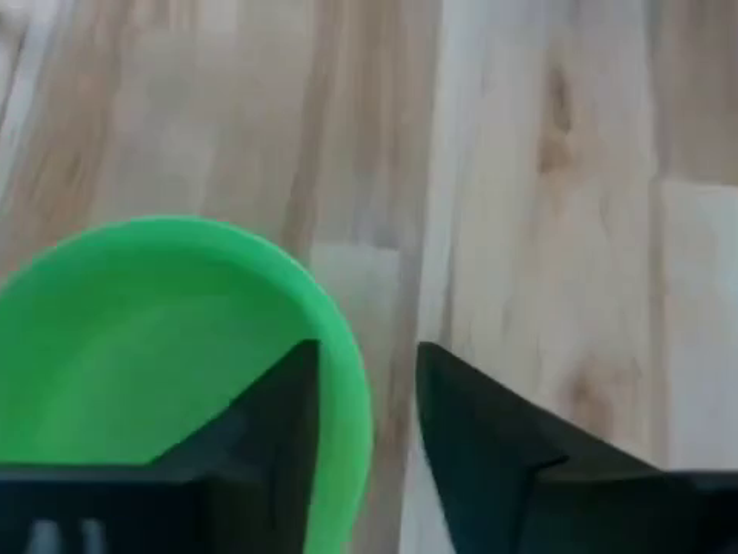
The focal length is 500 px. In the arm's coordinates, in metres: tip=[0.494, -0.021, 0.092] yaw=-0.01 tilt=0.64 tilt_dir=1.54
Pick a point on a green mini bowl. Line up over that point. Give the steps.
Green mini bowl: at (145, 320)
Going straight down, the gripper lands at: (357, 393)
Offset right in the picture: about -0.066 m
Offset up in the picture: about 0.018 m
Picture right, in the arm's axes = (cos(yaw), sin(yaw)) = (cos(-0.01), sin(-0.01)) = (1.000, -0.010)
Picture up, in the arm's axes = (-sin(yaw), cos(yaw)) = (0.010, 1.000)
Move = offset right * picture right + offset up * picture up = -0.066 * (1.000, -0.010) + 0.018 * (0.010, 1.000) = (-0.066, 0.019) m
New position = tip + move = (0.494, -0.021) + (-0.066, 0.019) = (0.428, -0.002) m
Distance to move = sqrt((-0.066)^2 + 0.019^2) = 0.069 m
Lined up already (within 0.02 m)? 0.069 >= 0.02, so no
